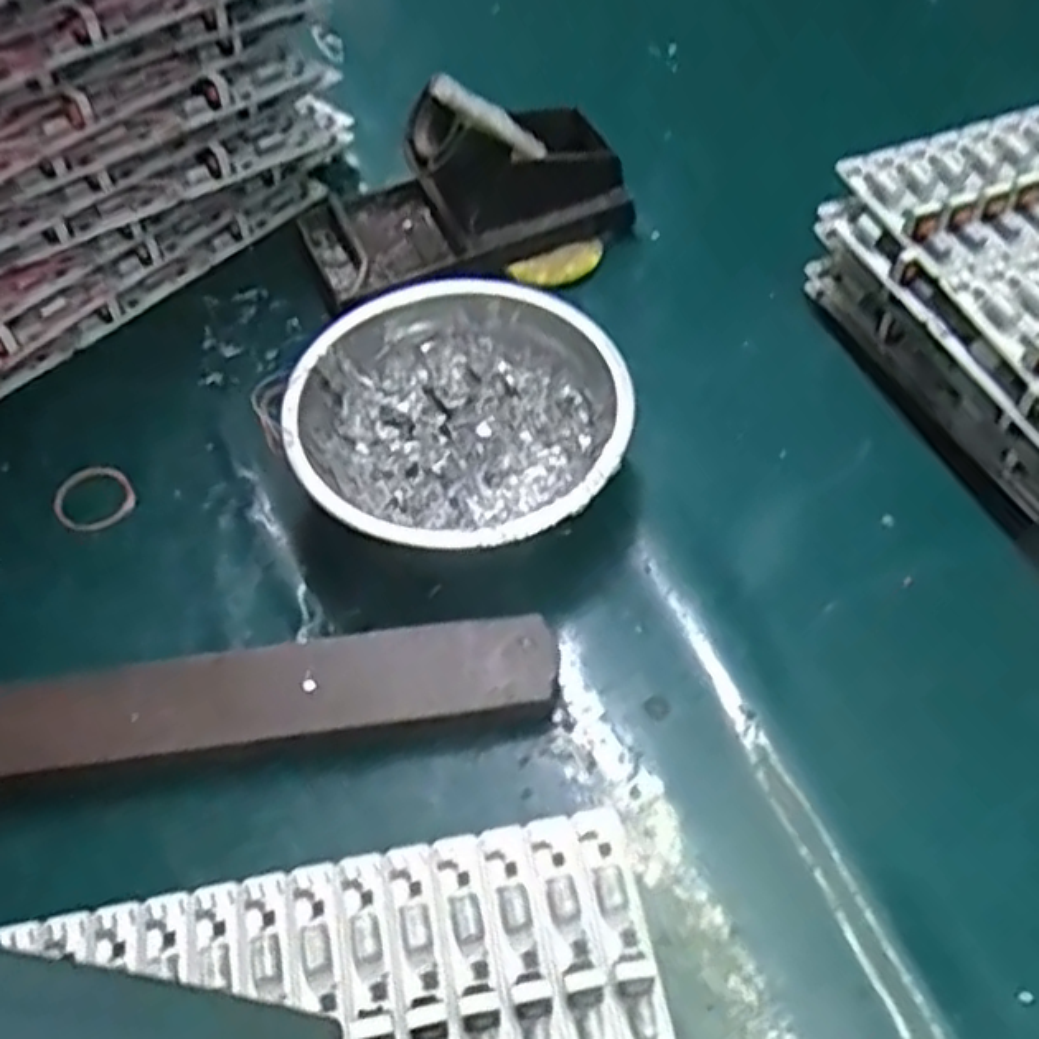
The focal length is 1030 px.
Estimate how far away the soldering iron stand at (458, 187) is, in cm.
46.2
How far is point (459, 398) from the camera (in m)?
0.377
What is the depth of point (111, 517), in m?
0.399
